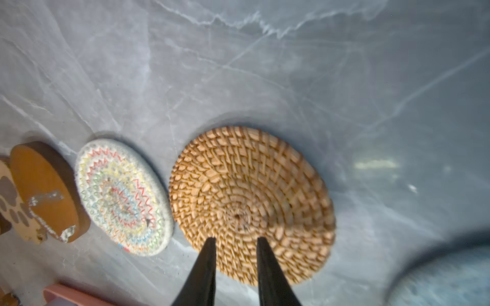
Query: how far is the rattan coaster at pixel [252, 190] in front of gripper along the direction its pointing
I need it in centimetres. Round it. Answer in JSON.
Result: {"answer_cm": 2}
